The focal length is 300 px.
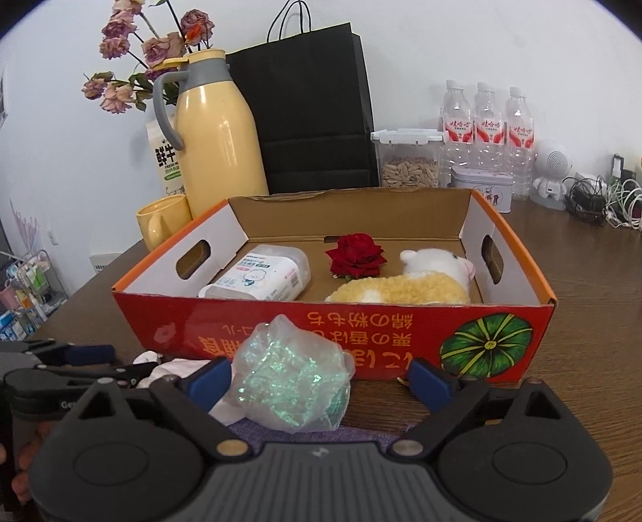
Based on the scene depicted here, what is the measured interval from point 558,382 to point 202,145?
49.8 cm

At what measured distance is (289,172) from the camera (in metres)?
0.519

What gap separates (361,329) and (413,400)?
0.209 ft

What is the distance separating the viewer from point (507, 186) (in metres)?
0.400

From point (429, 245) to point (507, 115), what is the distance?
348 millimetres

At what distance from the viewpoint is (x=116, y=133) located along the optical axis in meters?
0.665

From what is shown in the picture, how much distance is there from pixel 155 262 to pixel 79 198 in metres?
1.051

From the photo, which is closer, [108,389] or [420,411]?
[108,389]

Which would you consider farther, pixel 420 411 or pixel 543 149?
pixel 543 149

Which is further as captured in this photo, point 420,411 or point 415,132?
point 415,132

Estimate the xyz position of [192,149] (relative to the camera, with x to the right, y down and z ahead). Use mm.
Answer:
(-191, -207, 378)

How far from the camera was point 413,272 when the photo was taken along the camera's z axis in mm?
223

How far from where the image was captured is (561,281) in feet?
0.839

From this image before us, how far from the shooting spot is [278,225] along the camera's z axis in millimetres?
396

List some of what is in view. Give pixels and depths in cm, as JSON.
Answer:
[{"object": "wipes pack", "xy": [260, 277], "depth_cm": 24.8}, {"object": "box", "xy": [361, 329], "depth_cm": 16.6}, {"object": "glitter bag", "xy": [291, 382], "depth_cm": 13.7}, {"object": "plush", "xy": [405, 283], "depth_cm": 18.9}]

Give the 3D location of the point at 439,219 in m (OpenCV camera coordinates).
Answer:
(0.144, -0.086, 0.340)

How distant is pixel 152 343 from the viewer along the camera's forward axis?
0.783 feet

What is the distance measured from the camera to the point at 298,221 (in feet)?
1.270
